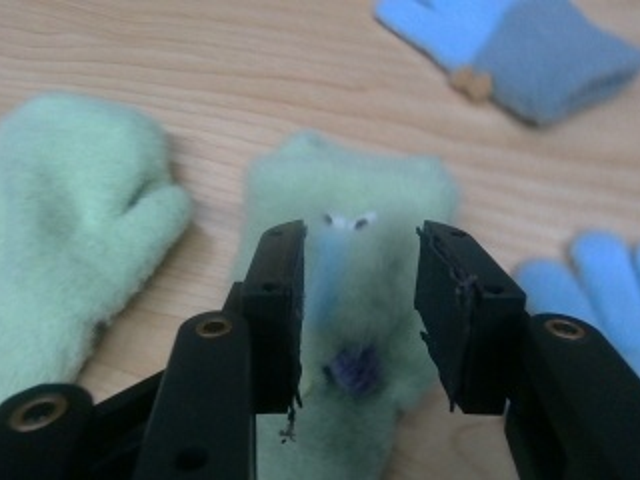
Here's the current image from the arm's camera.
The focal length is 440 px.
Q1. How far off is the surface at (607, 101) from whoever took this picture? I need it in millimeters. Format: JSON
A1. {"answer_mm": 182}

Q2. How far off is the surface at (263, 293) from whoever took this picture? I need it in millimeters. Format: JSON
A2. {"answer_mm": 73}

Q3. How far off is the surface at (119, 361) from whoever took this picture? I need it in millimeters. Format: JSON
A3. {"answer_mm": 139}

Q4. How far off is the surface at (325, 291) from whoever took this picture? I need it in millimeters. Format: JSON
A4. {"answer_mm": 122}

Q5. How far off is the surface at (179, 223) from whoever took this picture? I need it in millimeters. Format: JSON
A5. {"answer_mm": 142}

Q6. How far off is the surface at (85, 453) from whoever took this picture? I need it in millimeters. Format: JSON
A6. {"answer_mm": 54}

